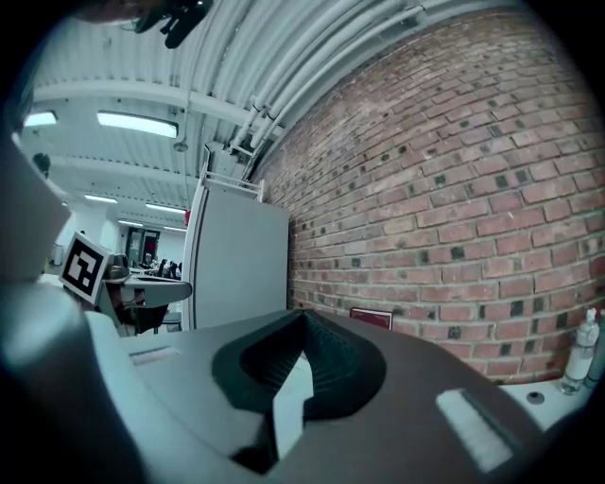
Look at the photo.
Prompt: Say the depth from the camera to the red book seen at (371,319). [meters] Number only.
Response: 0.423

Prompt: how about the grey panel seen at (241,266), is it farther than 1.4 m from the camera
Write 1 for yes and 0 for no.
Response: 0

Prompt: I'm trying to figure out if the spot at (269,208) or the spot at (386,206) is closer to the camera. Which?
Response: spot at (386,206)

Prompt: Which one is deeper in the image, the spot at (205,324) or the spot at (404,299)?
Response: spot at (205,324)

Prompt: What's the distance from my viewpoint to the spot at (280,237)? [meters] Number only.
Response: 0.834

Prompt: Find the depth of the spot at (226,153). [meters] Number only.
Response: 1.610

